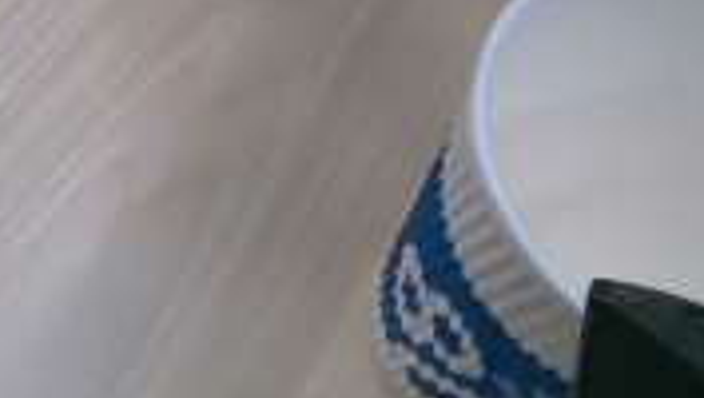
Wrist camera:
Is the spot at (161, 177) less than 4 inches out from the lens?
No.

depth from camera for the spot at (49, 228)
8.2 inches from the camera.

Going by depth from the camera, is the spot at (523, 304) the nearer one relative to the spot at (105, 352)?
Yes.

Which one is more distant from the lens: the spot at (25, 288) or the spot at (256, 1)?
The spot at (256, 1) is the farther one.

The spot at (161, 177) to the spot at (105, 352), how far?
Estimated: 2.0 inches.

Can you estimate how far the spot at (340, 25) is from the spot at (25, 288)?
Straight line: 4.8 inches.

Estimate the camera's range to the spot at (340, 25).
I'd say 10.3 inches.

